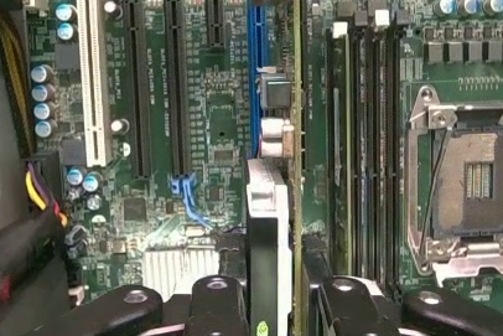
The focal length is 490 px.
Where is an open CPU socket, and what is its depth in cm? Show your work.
Location: (478, 184)
Endpoints: (475, 104), (479, 270)
Apparent size = sqrt((479 - 475)^2 + (270 - 104)^2) = 166 px
Physical size ≈ 8.7 cm
Depth = focal length * physical size / apparent size = 490 * 8.7 / 166 = 25.7 cm
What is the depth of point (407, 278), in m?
0.262
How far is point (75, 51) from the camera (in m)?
0.240
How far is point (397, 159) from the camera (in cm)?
25.3
